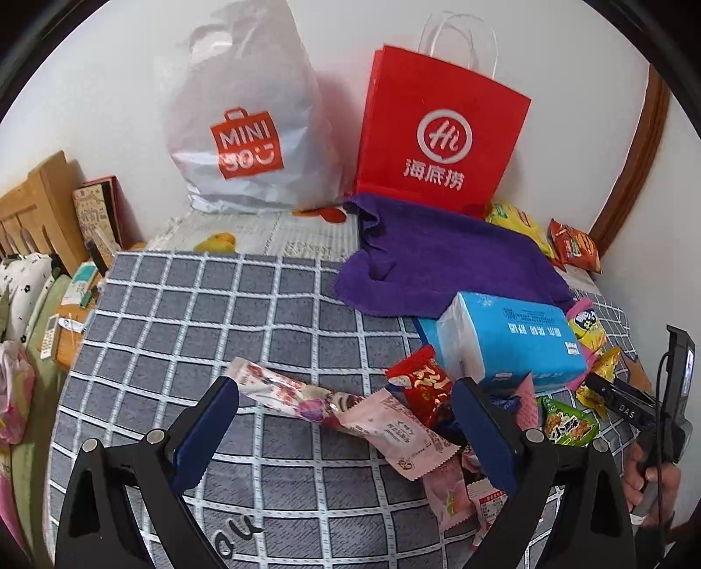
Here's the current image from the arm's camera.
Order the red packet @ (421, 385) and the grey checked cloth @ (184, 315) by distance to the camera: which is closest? red packet
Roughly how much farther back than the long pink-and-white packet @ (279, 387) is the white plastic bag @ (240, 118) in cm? 7.9
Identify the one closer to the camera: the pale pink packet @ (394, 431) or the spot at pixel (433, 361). pale pink packet @ (394, 431)
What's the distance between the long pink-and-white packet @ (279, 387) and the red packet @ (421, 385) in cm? 10.4
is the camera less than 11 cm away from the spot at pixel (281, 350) nope
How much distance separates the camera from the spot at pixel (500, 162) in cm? 32.2
